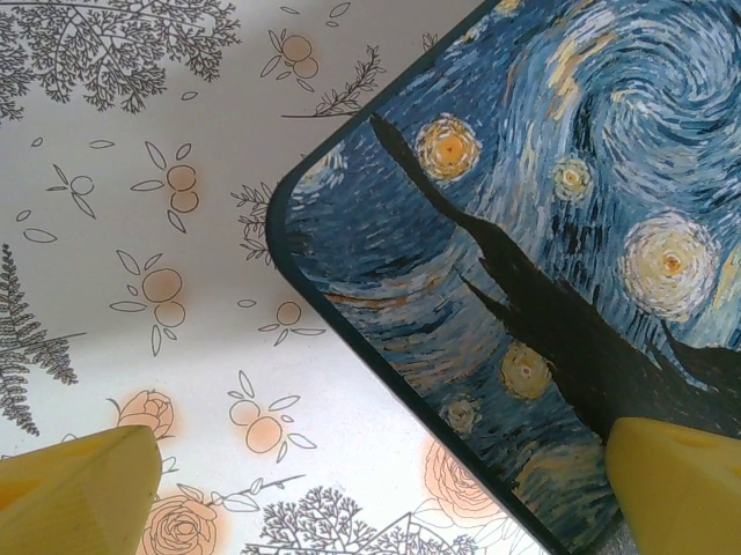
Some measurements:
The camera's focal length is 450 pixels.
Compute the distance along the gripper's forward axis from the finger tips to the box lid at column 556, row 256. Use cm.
Approximately 1.6cm
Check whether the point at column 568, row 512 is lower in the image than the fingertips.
Yes
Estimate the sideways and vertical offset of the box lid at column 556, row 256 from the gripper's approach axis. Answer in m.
Right by 0.035m, up by 0.036m
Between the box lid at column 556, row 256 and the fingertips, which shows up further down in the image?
The fingertips
